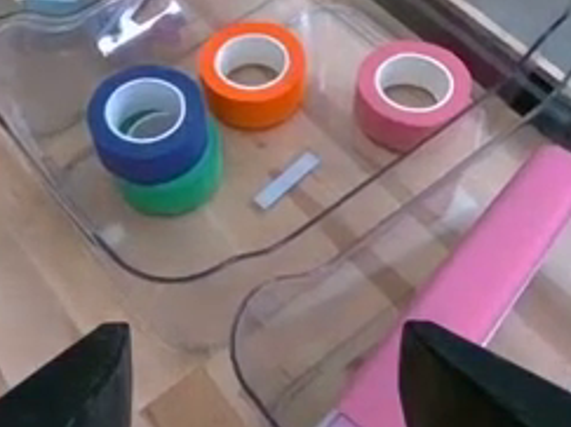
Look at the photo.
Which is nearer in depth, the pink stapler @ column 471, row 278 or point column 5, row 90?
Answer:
It looks like the pink stapler @ column 471, row 278 is nearer.
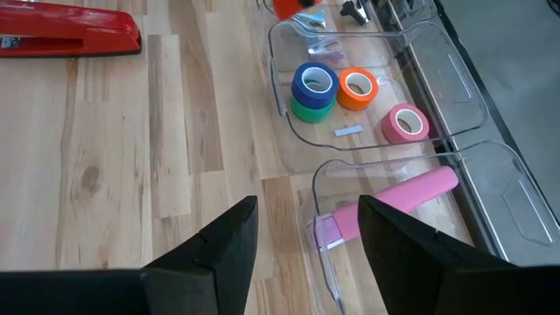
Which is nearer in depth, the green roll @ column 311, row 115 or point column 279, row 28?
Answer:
It looks like the green roll @ column 311, row 115 is nearer.
